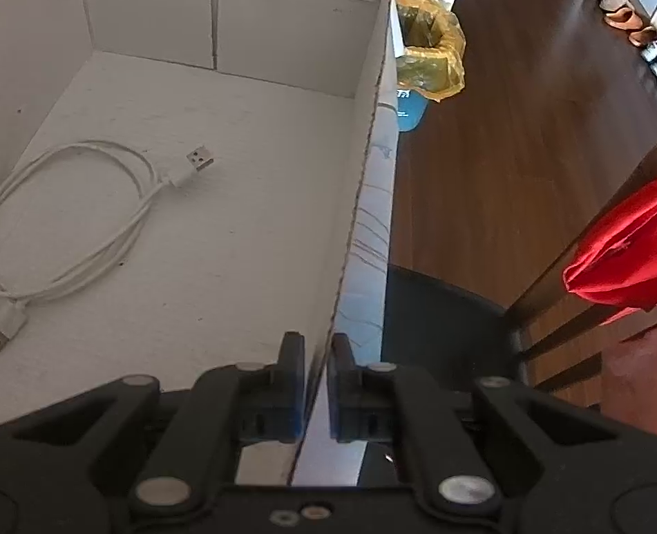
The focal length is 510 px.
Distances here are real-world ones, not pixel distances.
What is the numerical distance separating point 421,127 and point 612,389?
3.650 feet

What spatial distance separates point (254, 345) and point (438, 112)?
1.337 m

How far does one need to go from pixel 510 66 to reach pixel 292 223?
1629mm

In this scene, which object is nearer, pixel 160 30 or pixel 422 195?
pixel 160 30

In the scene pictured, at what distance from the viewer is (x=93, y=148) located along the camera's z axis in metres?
0.287

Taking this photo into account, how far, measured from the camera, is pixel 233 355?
0.246 m

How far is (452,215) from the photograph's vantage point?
4.134 feet

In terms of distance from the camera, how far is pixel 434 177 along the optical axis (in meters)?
1.314

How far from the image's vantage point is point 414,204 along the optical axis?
1263 mm

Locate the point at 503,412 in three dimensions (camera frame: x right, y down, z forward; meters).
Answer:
(0.028, 0.024, 0.078)

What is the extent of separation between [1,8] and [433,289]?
25.38 inches

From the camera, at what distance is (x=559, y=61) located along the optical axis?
1.701 meters

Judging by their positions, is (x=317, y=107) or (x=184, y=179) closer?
(x=184, y=179)

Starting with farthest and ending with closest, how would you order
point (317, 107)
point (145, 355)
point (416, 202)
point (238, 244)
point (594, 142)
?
1. point (594, 142)
2. point (416, 202)
3. point (317, 107)
4. point (238, 244)
5. point (145, 355)

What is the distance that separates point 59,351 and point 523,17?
2119mm

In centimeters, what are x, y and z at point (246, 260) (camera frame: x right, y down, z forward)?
(-4.3, -0.3, 27.1)

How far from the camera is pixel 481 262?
120.1 cm

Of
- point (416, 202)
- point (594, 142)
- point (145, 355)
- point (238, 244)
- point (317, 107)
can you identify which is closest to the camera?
point (145, 355)

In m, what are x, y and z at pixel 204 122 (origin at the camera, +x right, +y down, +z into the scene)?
(-0.079, -0.091, 0.313)

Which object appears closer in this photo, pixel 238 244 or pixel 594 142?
pixel 238 244

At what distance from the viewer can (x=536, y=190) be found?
4.416 ft

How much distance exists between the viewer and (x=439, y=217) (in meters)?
1.252

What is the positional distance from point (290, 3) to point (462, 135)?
121.7cm
